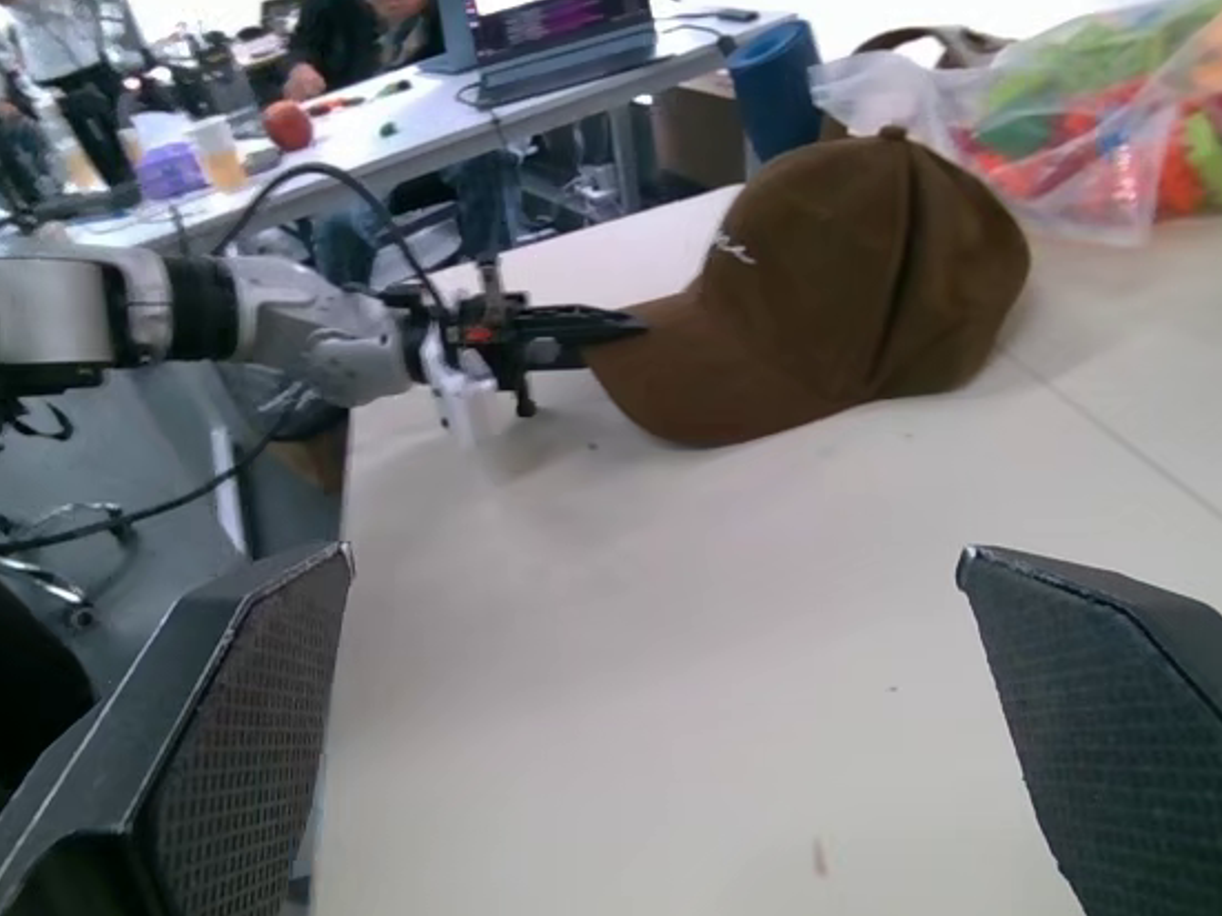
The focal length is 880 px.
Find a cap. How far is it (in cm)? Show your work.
Pixel: (863, 273)
Edges: (703, 444), (964, 172)
Size in pixels = √((964 - 703)² + (444 - 172)²) = 377 px
Actual size ≈ 20.1 cm
Depth = focal length × actual size / size in pixels = 880 × 20.1 / 377 = 46.9 cm
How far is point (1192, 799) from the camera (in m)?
0.07
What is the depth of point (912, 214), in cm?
46.0
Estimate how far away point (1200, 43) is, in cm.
49.6
